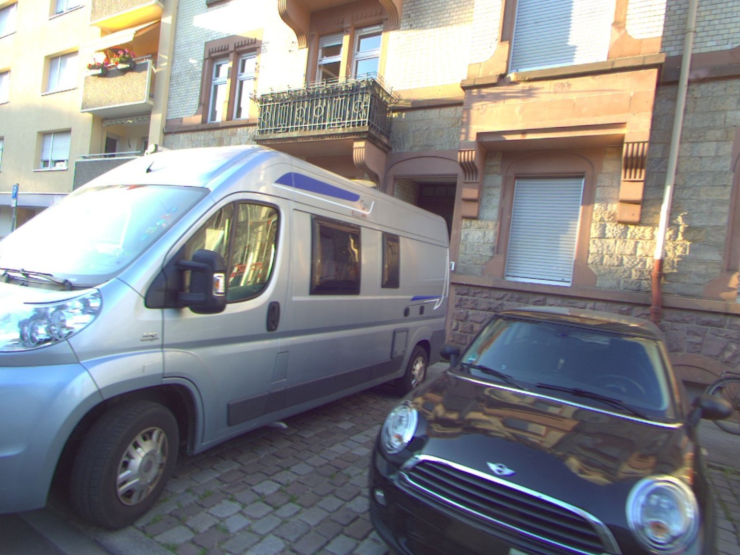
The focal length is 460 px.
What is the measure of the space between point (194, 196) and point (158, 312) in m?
0.80

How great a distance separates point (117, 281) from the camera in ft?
7.98

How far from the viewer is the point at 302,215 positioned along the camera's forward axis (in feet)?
12.1

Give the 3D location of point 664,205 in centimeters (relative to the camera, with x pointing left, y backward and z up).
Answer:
(-453, -725, 107)

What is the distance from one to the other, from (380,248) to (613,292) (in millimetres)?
4522

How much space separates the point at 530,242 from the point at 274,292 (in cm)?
616

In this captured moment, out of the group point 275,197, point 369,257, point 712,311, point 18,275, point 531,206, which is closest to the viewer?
point 18,275

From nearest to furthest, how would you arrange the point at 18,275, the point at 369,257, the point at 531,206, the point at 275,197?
the point at 18,275, the point at 275,197, the point at 369,257, the point at 531,206

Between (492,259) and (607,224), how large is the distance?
1.90 metres

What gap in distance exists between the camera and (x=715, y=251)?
6883 mm

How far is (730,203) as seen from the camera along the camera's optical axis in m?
6.87

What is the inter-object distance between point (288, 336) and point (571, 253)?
6.11 meters

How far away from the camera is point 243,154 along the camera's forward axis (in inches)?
133

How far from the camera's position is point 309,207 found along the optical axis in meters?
3.72

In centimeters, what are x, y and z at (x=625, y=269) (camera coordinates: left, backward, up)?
(-405, -744, 12)

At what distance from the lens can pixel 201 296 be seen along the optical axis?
2.59 m

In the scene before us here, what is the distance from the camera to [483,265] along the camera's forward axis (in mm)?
8542

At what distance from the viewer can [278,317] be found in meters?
3.43

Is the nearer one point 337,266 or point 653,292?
point 337,266

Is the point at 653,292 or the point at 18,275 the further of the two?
the point at 653,292

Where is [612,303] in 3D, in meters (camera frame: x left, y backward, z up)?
(-3.83, -7.38, -0.40)

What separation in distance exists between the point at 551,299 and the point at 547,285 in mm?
414

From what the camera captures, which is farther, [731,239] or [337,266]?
[731,239]
